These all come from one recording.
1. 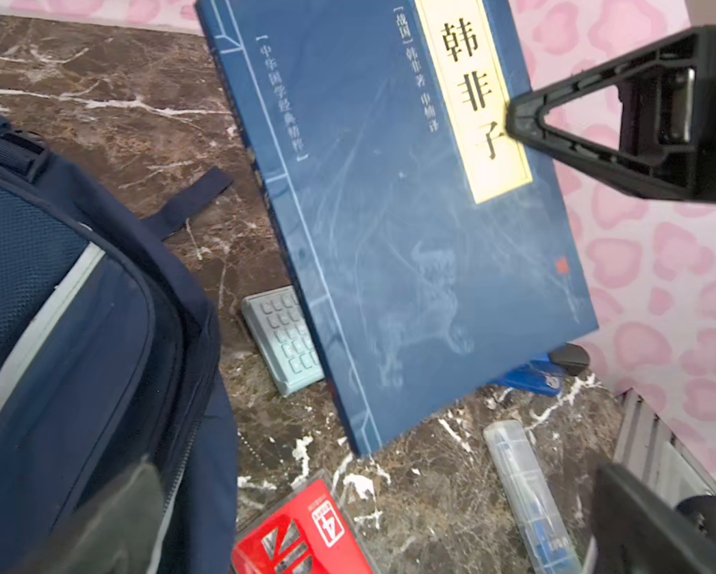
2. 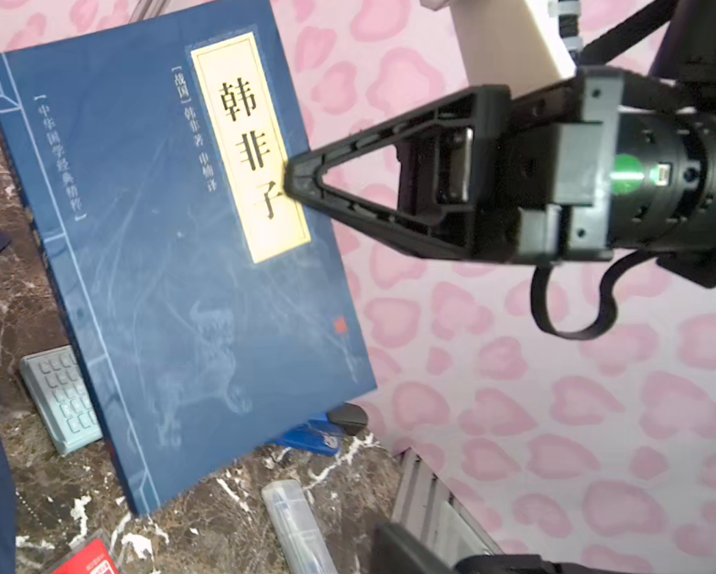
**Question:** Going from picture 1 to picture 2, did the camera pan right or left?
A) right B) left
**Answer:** A)

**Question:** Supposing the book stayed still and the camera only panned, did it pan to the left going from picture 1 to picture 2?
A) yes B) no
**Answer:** B)

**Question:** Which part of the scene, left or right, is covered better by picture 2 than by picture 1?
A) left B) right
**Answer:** B)

